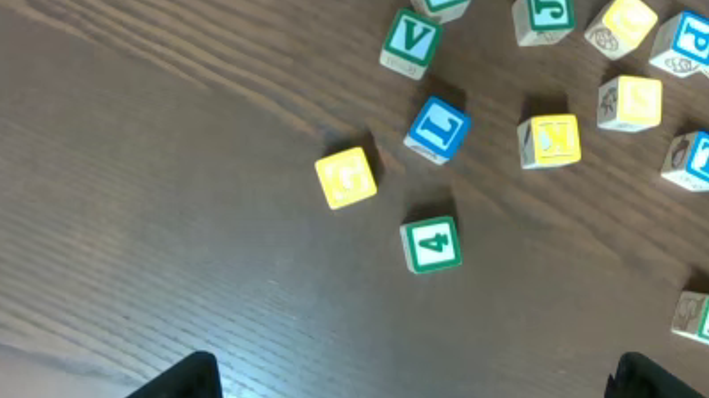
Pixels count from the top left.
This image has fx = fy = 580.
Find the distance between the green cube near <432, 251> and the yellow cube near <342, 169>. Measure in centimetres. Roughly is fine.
7 cm
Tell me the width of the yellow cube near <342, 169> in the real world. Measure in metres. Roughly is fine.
0.03 m
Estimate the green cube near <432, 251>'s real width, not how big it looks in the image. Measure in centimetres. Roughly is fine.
3 cm
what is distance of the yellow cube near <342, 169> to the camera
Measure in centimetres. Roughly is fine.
35 cm
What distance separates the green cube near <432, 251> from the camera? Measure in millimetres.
351 mm
